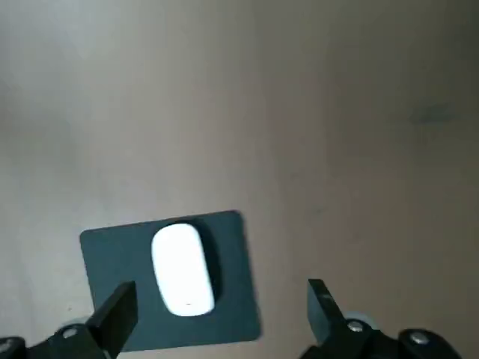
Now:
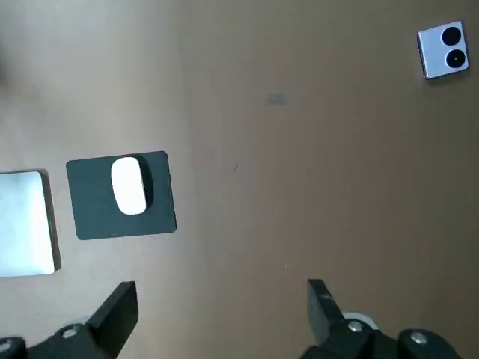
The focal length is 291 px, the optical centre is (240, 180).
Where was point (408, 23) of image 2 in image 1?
out of view
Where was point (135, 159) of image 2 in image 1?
[192, 227]
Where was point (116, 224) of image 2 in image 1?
[163, 328]
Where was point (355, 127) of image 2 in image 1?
out of view
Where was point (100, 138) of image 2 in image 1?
[132, 194]
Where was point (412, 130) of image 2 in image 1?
out of view
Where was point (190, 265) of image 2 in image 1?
out of view
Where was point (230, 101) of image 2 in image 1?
[350, 122]
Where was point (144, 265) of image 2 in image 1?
out of view
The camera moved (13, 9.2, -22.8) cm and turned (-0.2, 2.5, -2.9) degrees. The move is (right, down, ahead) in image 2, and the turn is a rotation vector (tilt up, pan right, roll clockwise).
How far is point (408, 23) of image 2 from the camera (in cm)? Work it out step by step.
Match in image 1: out of view, so can't triangulate
Depth by eye ≈ 53.0 cm
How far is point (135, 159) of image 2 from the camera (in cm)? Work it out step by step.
Match in image 1: (192, 227)
Lens distortion: small
With the camera's turn undone = (192, 227) rotated by (0.2, -2.5, 2.9) degrees = (177, 224)
Parallax in y = 224 − 159 = 65 px
Pixels from centre = 224 − 180 = 44 px
Depth = (focal length × move down − pixels from centre × move ahead) / parallax = (291 × 9.2 − 44 × (-22.8)) / 65 = (2677.2 − (-1003.2)) / 65 = 3680.4 / 65 = 56.6 cm
